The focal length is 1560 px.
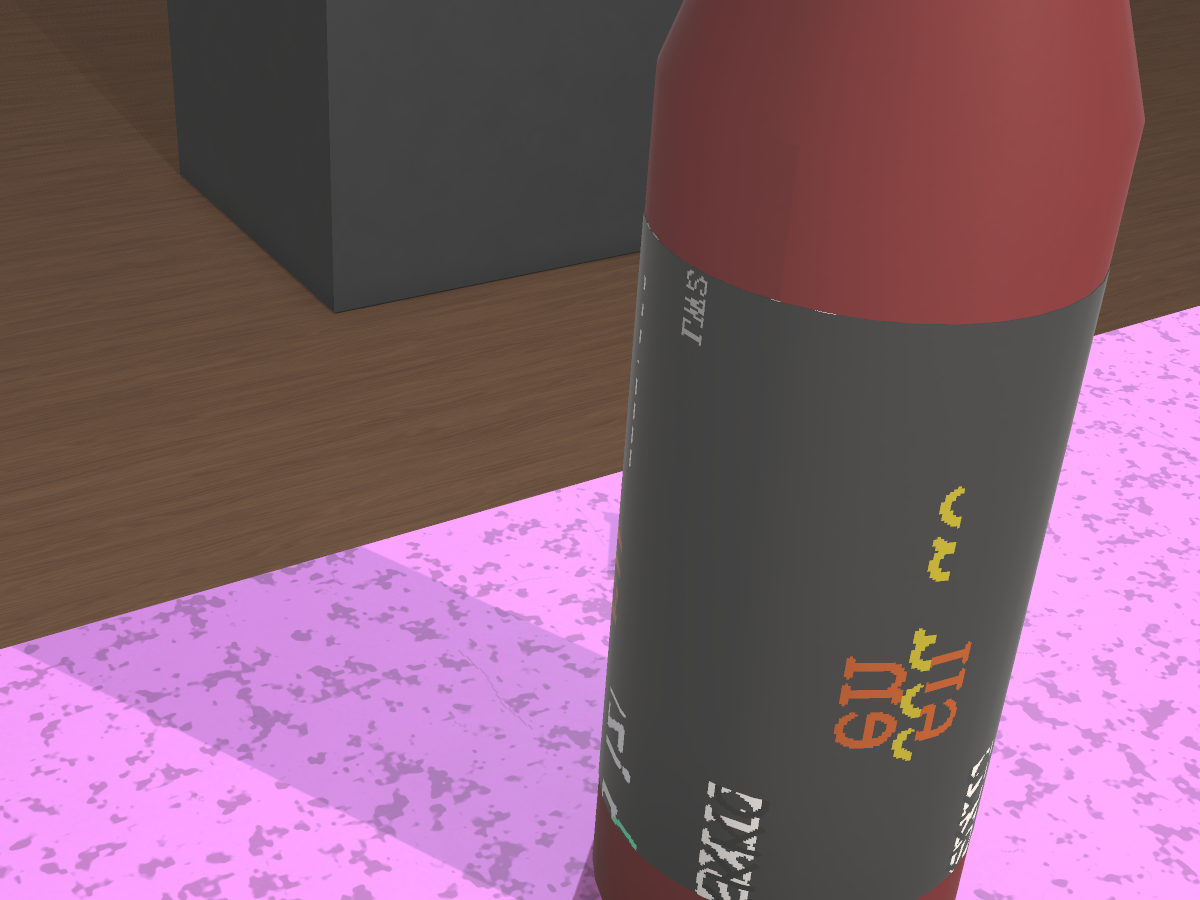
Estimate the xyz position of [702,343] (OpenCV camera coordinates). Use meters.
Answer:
(0.010, -0.010, 0.152)

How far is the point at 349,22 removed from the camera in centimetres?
192.7

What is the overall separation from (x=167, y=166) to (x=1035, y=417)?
255.6 cm

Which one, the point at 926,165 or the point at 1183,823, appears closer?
the point at 926,165

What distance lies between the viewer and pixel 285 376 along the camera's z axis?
1948mm

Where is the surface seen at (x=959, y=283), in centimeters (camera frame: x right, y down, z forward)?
(3.2, -1.5, 14.1)

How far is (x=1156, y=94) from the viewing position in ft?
10.735

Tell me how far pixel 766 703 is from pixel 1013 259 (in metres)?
0.054

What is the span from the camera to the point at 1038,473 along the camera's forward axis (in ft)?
0.521

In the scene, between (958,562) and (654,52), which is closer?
(958,562)

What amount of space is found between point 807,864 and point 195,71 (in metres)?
2.341

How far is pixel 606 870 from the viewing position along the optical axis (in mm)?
198

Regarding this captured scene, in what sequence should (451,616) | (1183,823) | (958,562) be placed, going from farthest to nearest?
(451,616), (1183,823), (958,562)

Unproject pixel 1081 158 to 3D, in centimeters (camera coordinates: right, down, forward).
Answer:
(4.3, -2.6, 13.9)

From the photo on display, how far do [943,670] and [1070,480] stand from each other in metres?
0.149

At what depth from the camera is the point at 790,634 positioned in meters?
0.161

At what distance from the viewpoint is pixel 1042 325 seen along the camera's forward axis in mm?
147

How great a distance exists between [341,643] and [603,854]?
0.065 metres

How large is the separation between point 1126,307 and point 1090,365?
6.785 feet

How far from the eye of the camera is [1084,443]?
0.316 metres

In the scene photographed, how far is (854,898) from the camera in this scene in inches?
7.06

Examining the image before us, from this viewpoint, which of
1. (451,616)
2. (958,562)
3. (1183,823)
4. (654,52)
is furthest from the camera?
(654,52)
